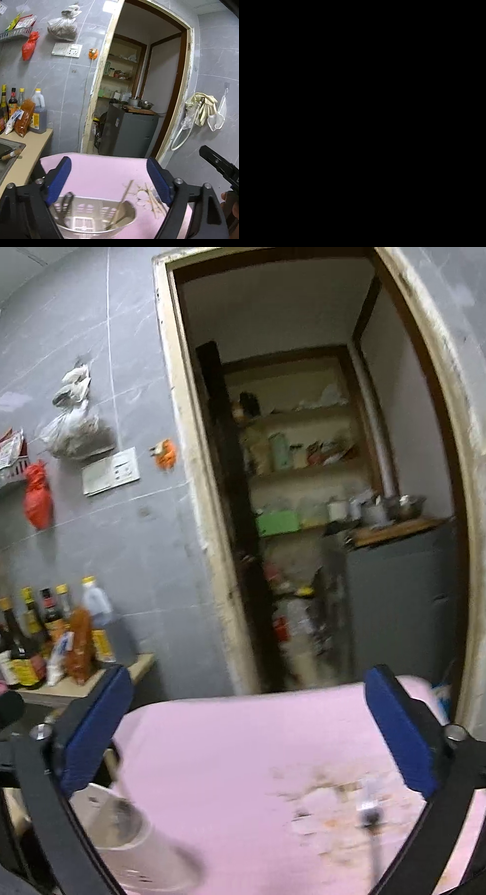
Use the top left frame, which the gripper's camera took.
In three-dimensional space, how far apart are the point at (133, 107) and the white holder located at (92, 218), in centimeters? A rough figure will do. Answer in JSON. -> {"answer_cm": 127}
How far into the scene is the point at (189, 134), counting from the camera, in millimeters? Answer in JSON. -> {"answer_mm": 857}
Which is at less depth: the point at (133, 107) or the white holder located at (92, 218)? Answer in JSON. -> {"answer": "white holder located at (92, 218)"}
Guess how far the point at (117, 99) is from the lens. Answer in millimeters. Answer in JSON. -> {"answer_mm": 1966}
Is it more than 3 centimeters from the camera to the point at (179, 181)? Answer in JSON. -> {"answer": true}
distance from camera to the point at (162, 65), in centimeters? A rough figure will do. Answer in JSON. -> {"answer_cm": 141}
